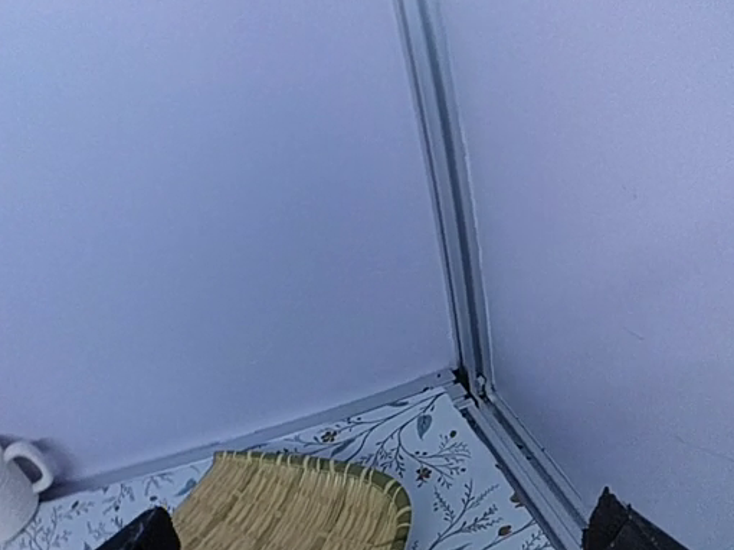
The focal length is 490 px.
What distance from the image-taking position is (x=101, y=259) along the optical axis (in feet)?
1.33

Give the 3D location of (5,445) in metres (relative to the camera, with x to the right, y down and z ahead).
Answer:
(-0.419, 0.193, 0.436)

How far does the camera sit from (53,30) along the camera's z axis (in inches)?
12.64

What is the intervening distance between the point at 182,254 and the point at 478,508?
0.33 meters

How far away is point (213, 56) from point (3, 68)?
19.2cm

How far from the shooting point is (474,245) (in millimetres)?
462

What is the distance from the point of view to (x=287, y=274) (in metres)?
0.46

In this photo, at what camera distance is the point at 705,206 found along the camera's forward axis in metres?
0.18

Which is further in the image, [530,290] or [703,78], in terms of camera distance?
[530,290]

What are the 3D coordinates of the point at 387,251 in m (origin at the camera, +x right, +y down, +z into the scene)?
(0.020, -0.023, 0.478)

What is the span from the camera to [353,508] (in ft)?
1.17

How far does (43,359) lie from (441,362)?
0.43 meters

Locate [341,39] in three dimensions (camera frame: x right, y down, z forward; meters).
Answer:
(-0.022, -0.204, 0.392)

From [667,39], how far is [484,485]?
341 millimetres

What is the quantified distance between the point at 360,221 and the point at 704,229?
0.32 metres

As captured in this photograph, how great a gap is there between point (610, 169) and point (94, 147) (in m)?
0.39

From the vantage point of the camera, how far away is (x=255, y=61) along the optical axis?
1.251 ft

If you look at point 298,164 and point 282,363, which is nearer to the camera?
point 298,164

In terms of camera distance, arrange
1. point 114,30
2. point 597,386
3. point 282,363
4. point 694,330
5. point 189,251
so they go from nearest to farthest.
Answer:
point 694,330, point 597,386, point 114,30, point 189,251, point 282,363

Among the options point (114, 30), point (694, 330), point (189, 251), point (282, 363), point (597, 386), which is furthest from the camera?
point (282, 363)

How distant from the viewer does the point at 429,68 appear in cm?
39.7

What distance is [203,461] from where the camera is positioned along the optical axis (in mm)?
466

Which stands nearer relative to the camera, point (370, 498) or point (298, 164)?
point (370, 498)
